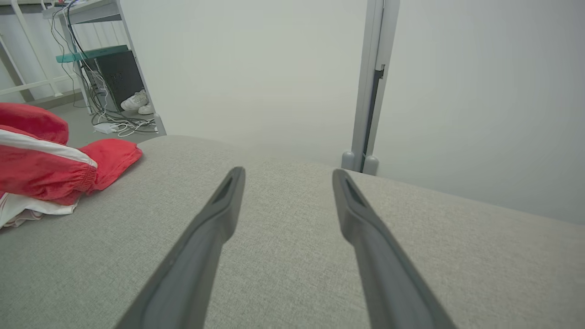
(1) Order the spot at pixel (343, 125) and the garment at (41, 169) by distance to the camera: which is closest?
Solution: The garment at (41, 169)
(2) How far back from the lens is the spot at pixel (254, 194)?
Solution: 354 mm
(3) Where along the depth axis is the spot at pixel (87, 66), counting from the camera?
Solution: 1671 mm
